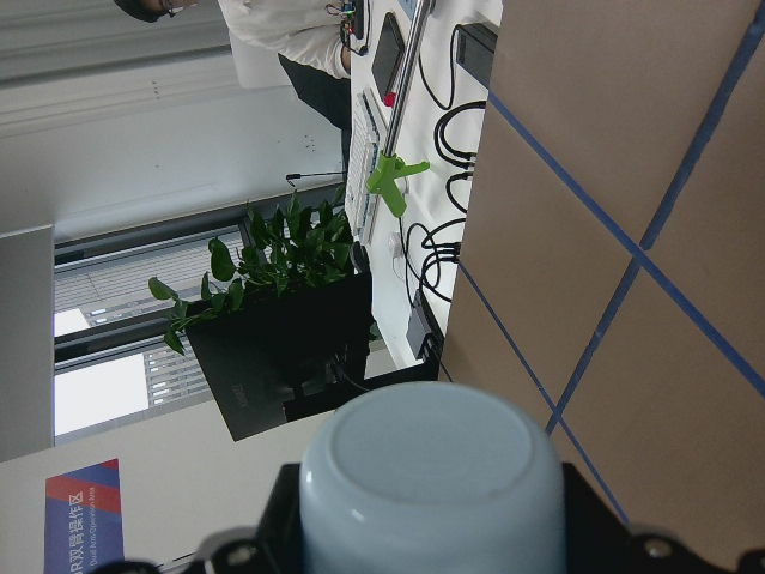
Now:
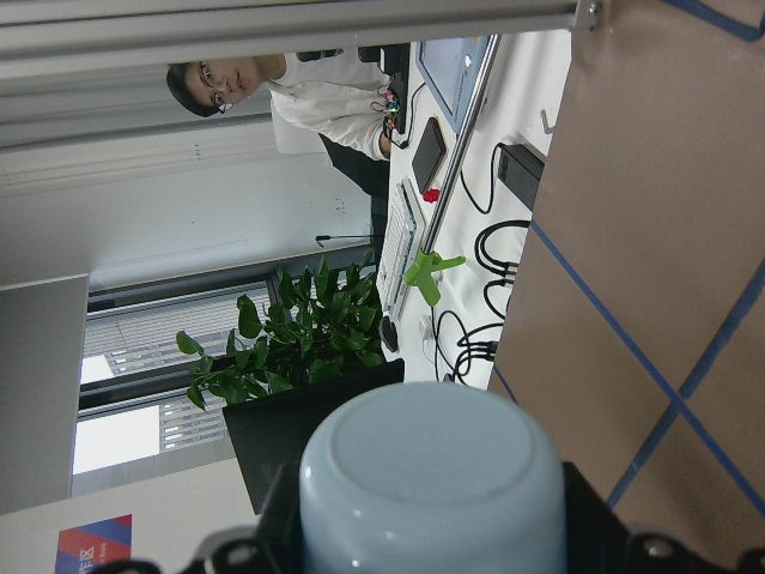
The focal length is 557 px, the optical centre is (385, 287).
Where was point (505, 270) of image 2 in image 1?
[467, 161]
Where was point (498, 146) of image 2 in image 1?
[456, 29]
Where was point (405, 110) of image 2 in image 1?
[362, 11]
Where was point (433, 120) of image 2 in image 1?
[390, 16]
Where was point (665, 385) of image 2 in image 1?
[626, 240]
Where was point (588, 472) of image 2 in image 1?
[553, 352]
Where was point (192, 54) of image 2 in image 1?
out of view
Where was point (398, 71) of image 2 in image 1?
out of view
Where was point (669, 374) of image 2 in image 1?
[630, 227]
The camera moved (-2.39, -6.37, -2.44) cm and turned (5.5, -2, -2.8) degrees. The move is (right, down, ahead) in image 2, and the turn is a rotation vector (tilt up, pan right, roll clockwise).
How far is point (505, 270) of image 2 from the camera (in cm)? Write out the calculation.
In image 1: (467, 161)
Lens distortion: small
Without the rotation = (467, 161) rotated by (-5.5, 2, 2.8) degrees = (490, 220)
Parallax in y = 220 − 270 = -50 px
Pixels from centre = 220 − 287 = -67 px
Depth = (focal length × move down − pixels from centre × move ahead) ÷ parallax = (557 × (-6.37) − (-67) × (-2.44)) ÷ (-50) = (-3548.09 − 163.48) ÷ (-50) = -3711.57 ÷ (-50) = 74.2 cm
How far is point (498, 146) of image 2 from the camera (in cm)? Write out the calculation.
In image 1: (456, 29)
Lens distortion: small
Without the rotation = (456, 29) rotated by (-5.5, 2, 2.8) degrees = (484, 94)
Parallax in y = 94 − 146 = -52 px
Pixels from centre = 94 − 287 = -193 px
Depth = (focal length × move down − pixels from centre × move ahead) ÷ parallax = (557 × (-6.37) − (-193) × (-2.44)) ÷ (-52) = (-3548.09 − 470.92) ÷ (-52) = -4019.01 ÷ (-52) = 77.3 cm
